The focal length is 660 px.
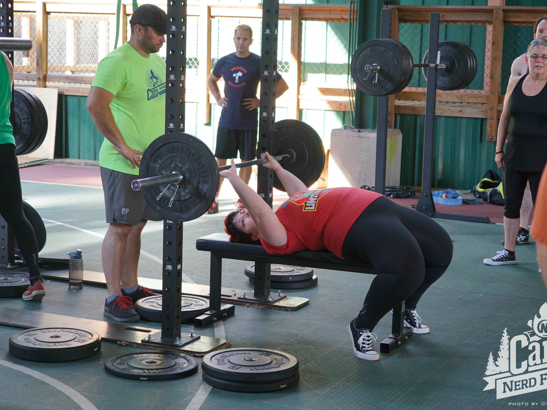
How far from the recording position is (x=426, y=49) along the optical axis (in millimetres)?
7630

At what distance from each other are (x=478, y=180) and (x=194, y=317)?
485 centimetres

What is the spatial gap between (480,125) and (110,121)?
5052mm

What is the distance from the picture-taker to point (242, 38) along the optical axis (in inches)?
213

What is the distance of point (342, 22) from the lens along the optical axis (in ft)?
25.0

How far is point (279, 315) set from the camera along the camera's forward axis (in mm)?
3324

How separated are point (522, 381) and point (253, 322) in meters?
1.27

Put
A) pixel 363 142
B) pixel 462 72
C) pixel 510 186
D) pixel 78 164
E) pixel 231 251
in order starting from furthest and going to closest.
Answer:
pixel 78 164
pixel 363 142
pixel 462 72
pixel 510 186
pixel 231 251

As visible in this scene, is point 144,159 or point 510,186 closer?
point 144,159

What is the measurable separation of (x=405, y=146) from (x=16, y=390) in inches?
226

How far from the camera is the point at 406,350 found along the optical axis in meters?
2.85

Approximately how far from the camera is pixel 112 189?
3102 millimetres

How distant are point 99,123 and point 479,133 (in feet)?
16.7

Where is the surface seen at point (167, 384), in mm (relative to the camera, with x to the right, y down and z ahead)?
(-395, 666, 2445)

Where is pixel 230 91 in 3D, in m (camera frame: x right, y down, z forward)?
(-0.36, -0.95, 5.53)

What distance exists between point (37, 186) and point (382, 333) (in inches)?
197

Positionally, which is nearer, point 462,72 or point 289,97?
point 462,72

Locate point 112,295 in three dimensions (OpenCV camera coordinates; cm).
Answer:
(-79, 44, 323)

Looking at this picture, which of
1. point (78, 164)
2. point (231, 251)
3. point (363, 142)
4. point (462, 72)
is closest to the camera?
point (231, 251)

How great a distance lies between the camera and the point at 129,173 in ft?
10.1

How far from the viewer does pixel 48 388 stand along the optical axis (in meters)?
2.39

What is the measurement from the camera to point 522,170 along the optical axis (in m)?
4.04

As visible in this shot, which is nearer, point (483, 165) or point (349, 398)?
point (349, 398)
